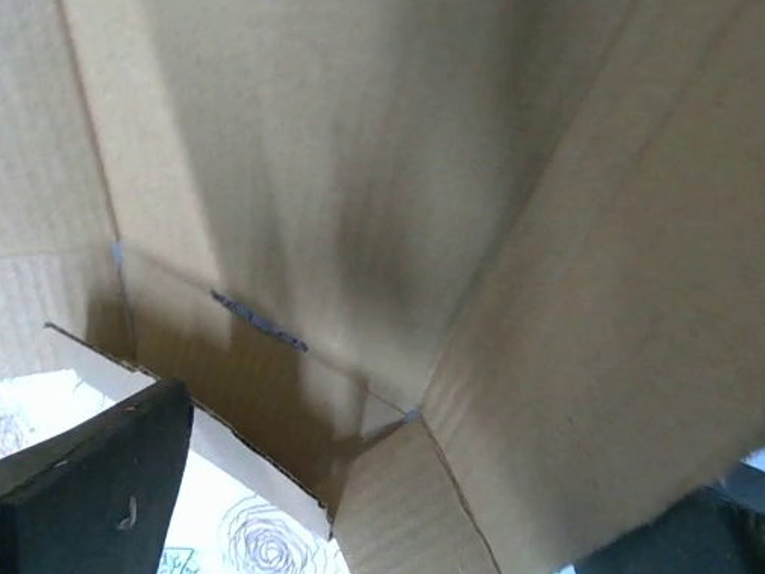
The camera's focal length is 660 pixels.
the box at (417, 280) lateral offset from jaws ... Right by 1.1 cm.
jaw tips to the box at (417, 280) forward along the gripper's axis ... 0.9 cm.
